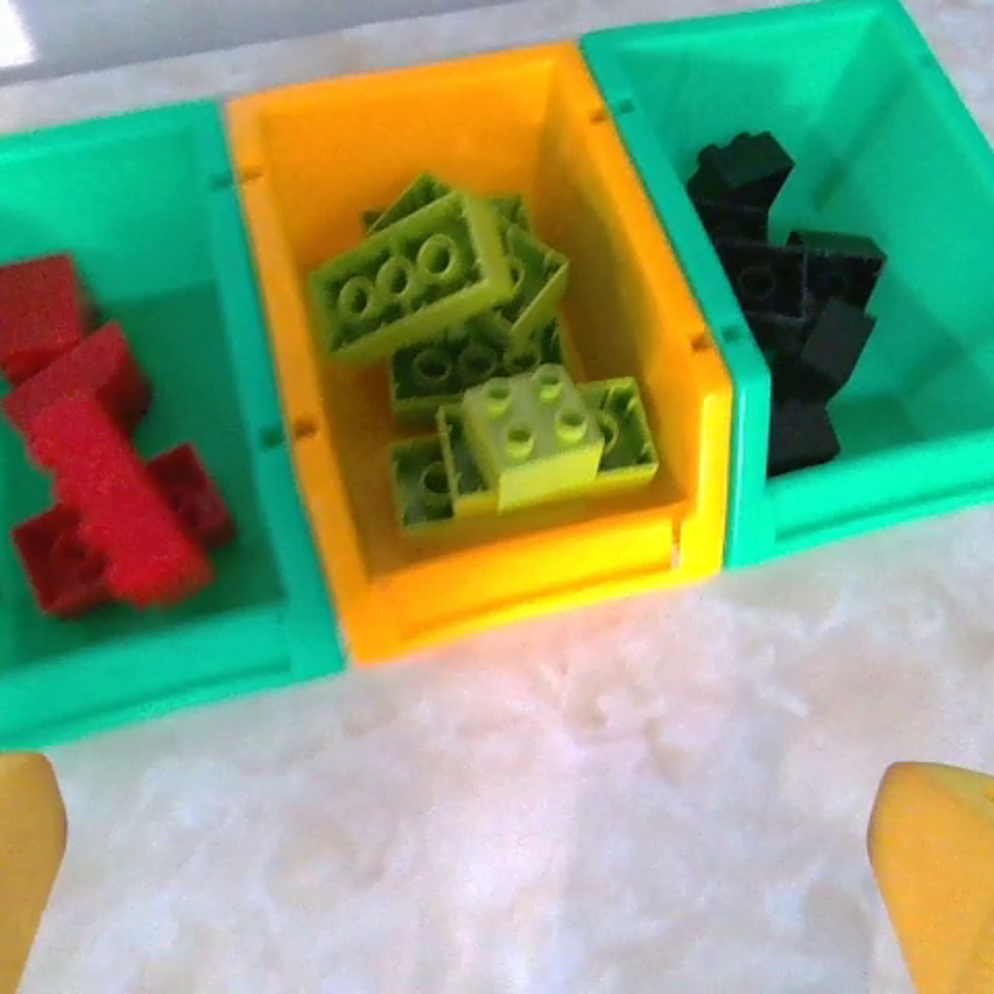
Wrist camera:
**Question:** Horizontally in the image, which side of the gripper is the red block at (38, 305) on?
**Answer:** left

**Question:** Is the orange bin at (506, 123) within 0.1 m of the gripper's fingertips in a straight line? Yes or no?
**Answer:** no

